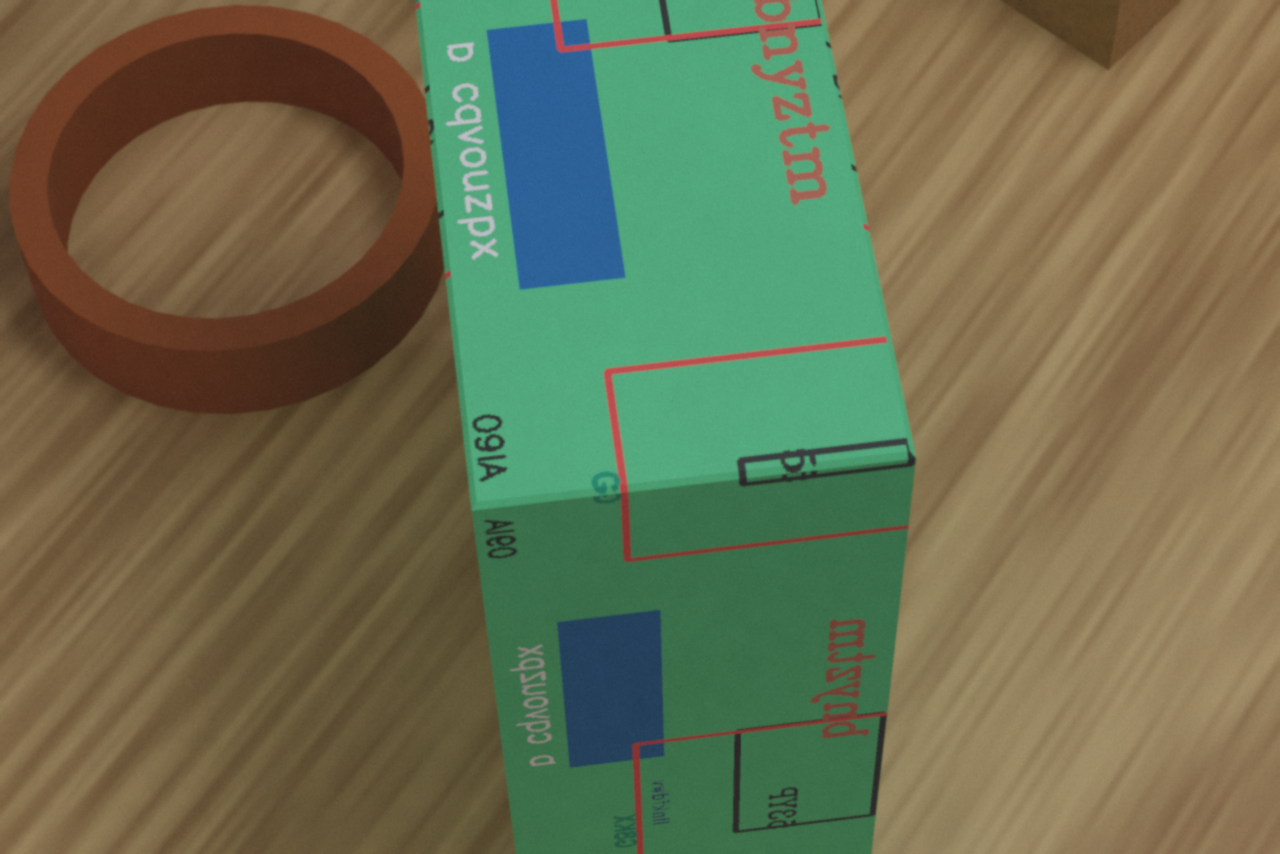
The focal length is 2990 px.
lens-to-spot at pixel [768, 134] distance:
43 cm.
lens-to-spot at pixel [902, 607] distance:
60 cm.
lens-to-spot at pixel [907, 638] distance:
60 cm.
